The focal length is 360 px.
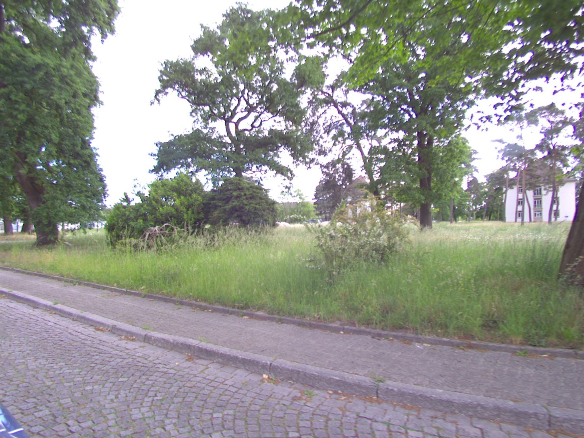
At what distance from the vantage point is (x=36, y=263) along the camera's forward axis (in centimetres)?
1182

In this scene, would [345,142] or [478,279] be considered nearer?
[478,279]

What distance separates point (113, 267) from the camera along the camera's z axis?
906 cm

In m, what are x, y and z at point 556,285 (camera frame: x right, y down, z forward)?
(3.82, 0.94, 5.46)

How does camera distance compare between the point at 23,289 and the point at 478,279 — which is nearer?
the point at 478,279

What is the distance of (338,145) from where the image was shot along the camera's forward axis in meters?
34.9

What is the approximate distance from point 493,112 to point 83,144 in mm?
17975

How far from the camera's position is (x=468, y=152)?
117 ft

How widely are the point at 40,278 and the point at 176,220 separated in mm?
6215

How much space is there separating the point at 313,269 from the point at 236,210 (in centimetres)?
913

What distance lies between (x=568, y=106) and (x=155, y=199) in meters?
13.9

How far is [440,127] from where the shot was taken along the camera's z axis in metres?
6.64

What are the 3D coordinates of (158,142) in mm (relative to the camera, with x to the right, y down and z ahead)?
(-10211, -5651, 27401)

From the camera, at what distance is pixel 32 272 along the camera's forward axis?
10379 millimetres

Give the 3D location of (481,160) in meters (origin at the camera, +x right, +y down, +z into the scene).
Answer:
(38.02, -11.57, 75.29)

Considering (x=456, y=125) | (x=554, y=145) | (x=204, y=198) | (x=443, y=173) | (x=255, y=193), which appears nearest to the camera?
(x=456, y=125)

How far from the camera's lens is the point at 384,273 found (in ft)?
23.5

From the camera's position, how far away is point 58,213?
57.5 ft

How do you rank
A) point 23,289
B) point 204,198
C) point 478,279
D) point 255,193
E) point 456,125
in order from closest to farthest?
point 456,125, point 478,279, point 23,289, point 255,193, point 204,198

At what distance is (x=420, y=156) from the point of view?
34.2 metres

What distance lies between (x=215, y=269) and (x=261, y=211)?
847 centimetres

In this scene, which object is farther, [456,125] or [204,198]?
[204,198]

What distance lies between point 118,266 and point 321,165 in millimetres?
30074
